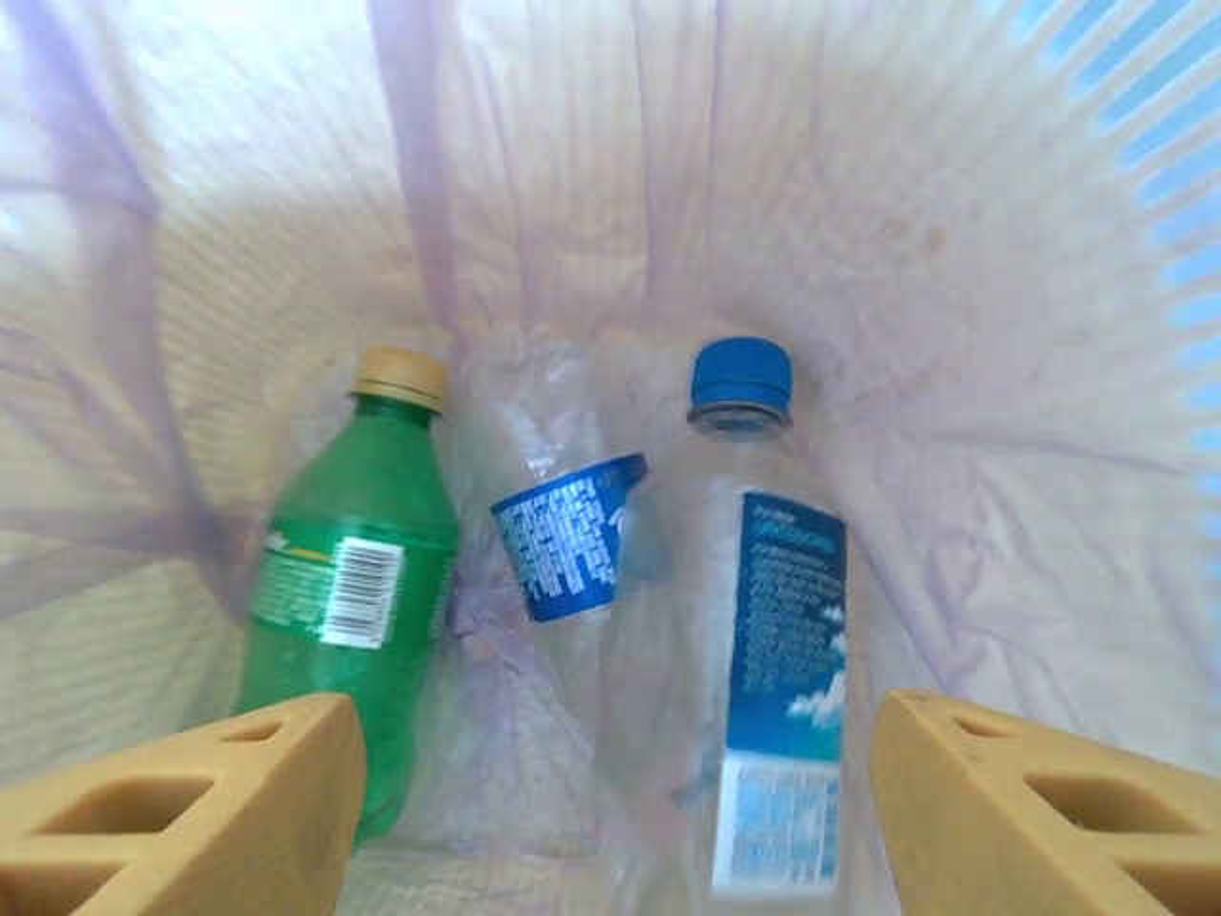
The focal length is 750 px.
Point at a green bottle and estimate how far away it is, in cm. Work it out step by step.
Pixel: (363, 533)
Endpoints: (261, 571), (444, 608)
Size in the image = sqrt((444 - 261)**2 + (608 - 571)**2) = 187 px
Actual size ~ 5.8 cm
Depth = focal length * actual size / size in the image = 750 * 5.8 / 187 = 23.3 cm
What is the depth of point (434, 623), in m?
0.25
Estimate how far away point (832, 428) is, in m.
0.21
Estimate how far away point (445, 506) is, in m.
0.26
